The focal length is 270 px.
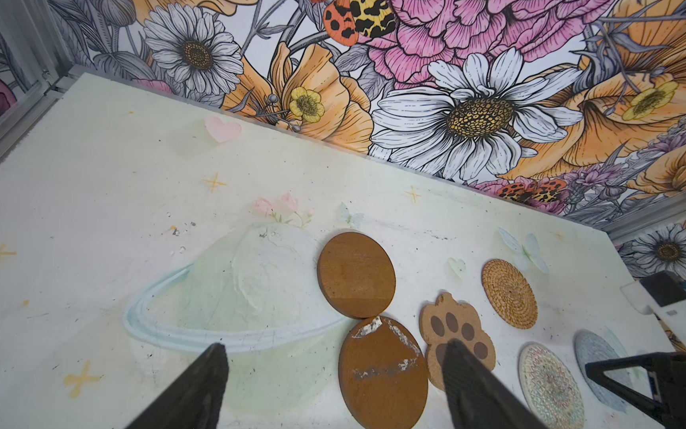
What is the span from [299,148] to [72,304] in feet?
1.05

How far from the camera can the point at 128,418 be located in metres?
0.22

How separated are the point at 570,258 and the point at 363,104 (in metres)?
0.53

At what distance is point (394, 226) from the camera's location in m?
0.43

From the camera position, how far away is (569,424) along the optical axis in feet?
1.24

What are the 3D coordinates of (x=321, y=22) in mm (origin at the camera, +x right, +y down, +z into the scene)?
(-28, -232, 339)

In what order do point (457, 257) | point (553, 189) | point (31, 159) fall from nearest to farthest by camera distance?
point (31, 159), point (457, 257), point (553, 189)

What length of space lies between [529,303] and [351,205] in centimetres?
33.7

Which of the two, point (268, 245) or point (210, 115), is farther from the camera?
point (210, 115)

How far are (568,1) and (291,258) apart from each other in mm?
447

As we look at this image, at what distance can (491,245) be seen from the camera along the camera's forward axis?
0.50 metres

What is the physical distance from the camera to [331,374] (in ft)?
0.97

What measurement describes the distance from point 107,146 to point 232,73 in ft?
0.62

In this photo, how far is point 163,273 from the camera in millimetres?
279

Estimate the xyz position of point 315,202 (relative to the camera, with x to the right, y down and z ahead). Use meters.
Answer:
(-0.042, -0.018, 0.398)

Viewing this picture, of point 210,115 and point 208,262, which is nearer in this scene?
point 208,262

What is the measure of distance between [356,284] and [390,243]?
97 millimetres

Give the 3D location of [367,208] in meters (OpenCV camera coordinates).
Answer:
(0.038, -0.010, 0.431)

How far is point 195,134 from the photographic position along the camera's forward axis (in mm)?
376

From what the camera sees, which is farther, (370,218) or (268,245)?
(370,218)

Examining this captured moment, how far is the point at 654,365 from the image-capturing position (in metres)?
0.29

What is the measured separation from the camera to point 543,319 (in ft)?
1.50

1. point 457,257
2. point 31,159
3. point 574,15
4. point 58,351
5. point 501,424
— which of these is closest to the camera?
point 501,424
